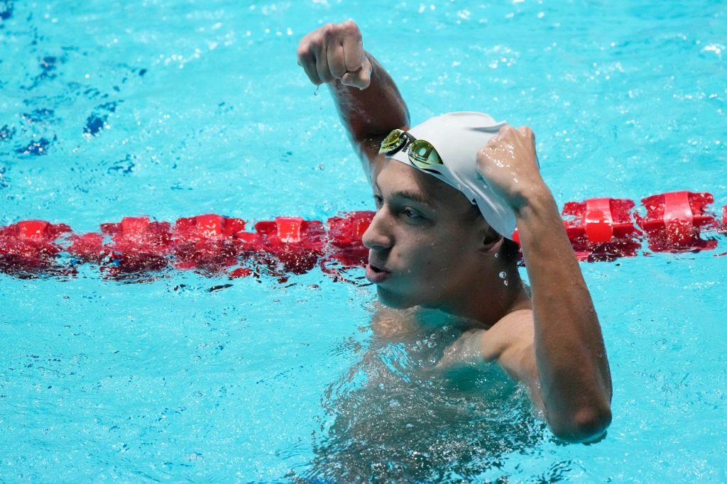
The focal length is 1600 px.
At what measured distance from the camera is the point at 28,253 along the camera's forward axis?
8.77 meters

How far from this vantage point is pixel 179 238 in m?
8.91

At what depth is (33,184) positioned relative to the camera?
10734mm

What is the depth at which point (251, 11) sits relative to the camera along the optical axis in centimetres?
1512

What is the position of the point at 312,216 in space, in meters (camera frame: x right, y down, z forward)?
(-0.32, -0.16, 10.09)

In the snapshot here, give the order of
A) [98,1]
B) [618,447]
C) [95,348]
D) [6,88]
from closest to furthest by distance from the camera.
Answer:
1. [618,447]
2. [95,348]
3. [6,88]
4. [98,1]

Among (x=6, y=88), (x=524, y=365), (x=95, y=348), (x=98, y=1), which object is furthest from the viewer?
(x=98, y=1)

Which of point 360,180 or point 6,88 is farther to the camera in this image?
point 6,88

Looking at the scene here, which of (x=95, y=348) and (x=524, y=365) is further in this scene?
(x=95, y=348)

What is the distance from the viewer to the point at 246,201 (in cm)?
1045

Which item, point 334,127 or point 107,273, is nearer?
point 107,273

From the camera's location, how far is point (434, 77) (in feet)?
42.3

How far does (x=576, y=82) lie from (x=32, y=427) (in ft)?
22.8

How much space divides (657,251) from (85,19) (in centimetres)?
791

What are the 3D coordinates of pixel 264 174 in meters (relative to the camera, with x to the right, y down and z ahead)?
(-0.68, -0.46, 10.95)

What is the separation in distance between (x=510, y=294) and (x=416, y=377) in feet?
2.02

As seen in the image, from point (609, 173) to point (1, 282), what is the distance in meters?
4.13

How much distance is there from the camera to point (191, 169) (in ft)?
36.4

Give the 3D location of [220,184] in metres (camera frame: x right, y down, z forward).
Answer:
(-0.96, -0.39, 10.77)

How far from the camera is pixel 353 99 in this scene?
639 cm

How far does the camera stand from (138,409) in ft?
22.6

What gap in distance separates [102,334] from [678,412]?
2844 mm

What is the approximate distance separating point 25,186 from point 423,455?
5860 mm
